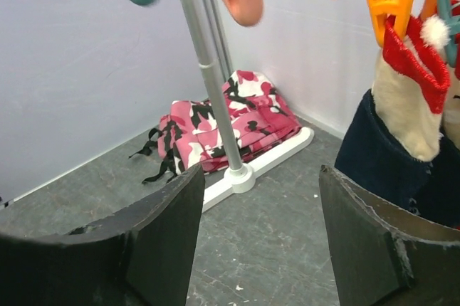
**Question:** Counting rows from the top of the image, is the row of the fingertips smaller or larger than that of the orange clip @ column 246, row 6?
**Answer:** larger

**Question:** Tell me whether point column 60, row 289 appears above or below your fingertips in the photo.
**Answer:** below

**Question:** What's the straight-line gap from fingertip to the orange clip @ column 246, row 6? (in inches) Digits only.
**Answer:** 3.0

